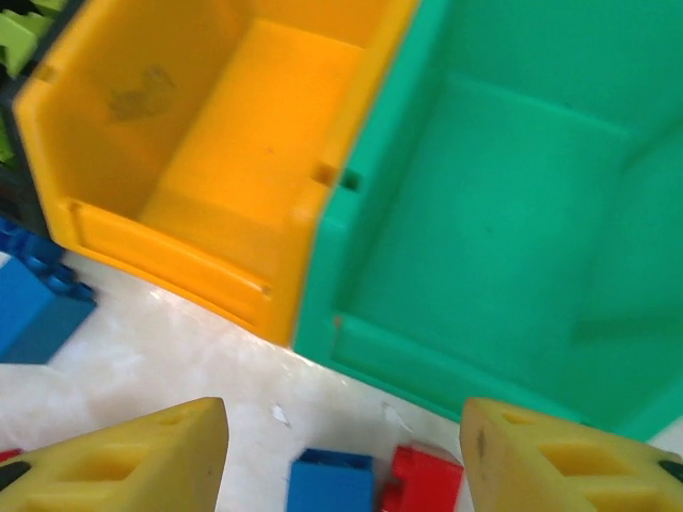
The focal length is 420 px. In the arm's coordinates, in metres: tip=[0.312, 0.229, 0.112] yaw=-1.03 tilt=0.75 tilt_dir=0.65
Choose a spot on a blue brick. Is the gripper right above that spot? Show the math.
Blue brick: pixel (328, 480)
Spot straight below the gripper: (367, 403)
Gap right in the picture ≈ -0.013 m
Gap up in the picture ≈ -0.026 m
Picture right, in the arm's axes = (cos(yaw), sin(yaw)) = (cos(-1.03), sin(-1.03)) = (0.515, -0.857)
Picture up, in the arm's axes = (-sin(yaw), cos(yaw)) = (0.857, 0.515)
Move = gap right · picture right + gap up · picture up = -0.013 · (0.515, -0.857) + (-0.026) · (0.857, 0.515) = (-0.029, -0.002) m
Goal = tip + move = (0.312, 0.229) + (-0.029, -0.002) = (0.283, 0.227) m
Distance to move = √((-0.029)² + (-0.002)²) = 0.029 m
Lined up (within 0.02 m)? 0.029 ≥ 0.02, so no
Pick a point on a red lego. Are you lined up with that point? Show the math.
Red lego: pixel (428, 472)
Spot straight below the gripper: (367, 403)
Gap right in the picture ≈ 0.023 m
Gap up in the picture ≈ -0.023 m
Picture right, in the arm's axes = (cos(yaw), sin(yaw)) = (cos(-1.03), sin(-1.03)) = (0.515, -0.857)
Picture up, in the arm's axes = (-sin(yaw), cos(yaw)) = (0.857, 0.515)
Move = gap right · picture right + gap up · picture up = 0.023 · (0.515, -0.857) + (-0.023) · (0.857, 0.515) = (-0.008, -0.032) m
Goal = tip + move = (0.312, 0.229) + (-0.008, -0.032) = (0.304, 0.197) m
Distance to move = √((-0.008)² + (-0.032)²) = 0.033 m
Lined up (within 0.02 m)? 0.033 ≥ 0.02, so no
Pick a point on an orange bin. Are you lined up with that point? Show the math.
Orange bin: pixel (188, 128)
Spot straight below the gripper: (367, 403)
Gap right in the picture ≈ -0.094 m
Gap up in the picture ≈ 0.144 m
Picture right, in the arm's axes = (cos(yaw), sin(yaw)) = (cos(-1.03), sin(-1.03)) = (0.515, -0.857)
Picture up, in the arm's axes = (-sin(yaw), cos(yaw)) = (0.857, 0.515)
Move = gap right · picture right + gap up · picture up = -0.094 · (0.515, -0.857) + 0.144 · (0.857, 0.515) = (0.075, 0.155) m
Goal = tip + move = (0.312, 0.229) + (0.075, 0.155) = (0.387, 0.384) m
Distance to move = √(0.075² + 0.155²) = 0.172 m
Lined up (within 0.02 m)? 0.172 ≥ 0.02, so no
